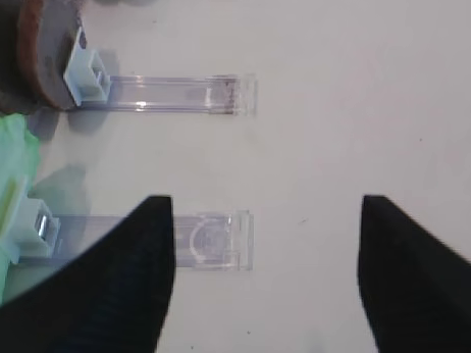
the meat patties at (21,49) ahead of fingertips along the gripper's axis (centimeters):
18.6
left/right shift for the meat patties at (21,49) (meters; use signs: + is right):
-0.140
